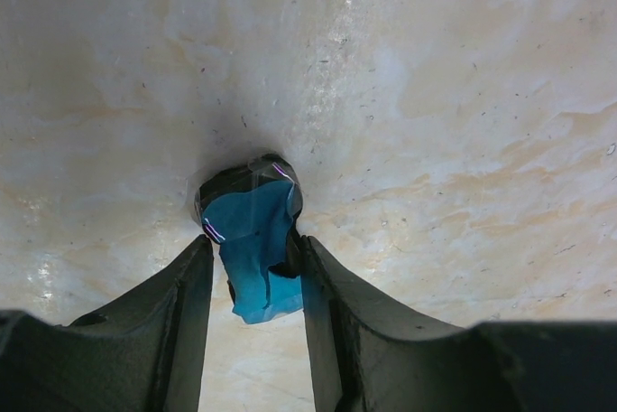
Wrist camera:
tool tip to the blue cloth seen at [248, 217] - 2 centimetres
